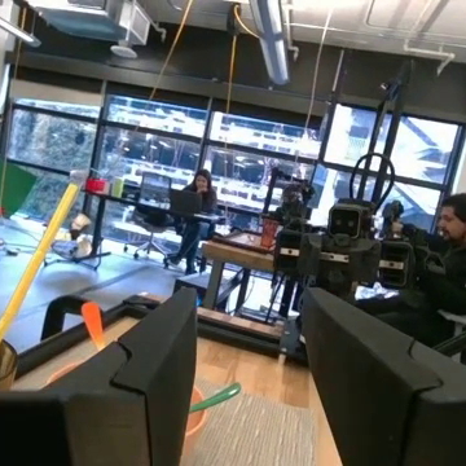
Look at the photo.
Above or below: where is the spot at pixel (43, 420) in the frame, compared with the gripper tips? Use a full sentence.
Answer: The spot at pixel (43, 420) appears below the gripper tips in the frame.
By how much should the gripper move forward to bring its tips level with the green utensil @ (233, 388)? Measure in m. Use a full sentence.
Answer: To be level with the green utensil @ (233, 388), the gripper must still advance 0.234 m.
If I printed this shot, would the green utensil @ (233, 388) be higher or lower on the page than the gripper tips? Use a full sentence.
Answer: The green utensil @ (233, 388) is lower in the shot.
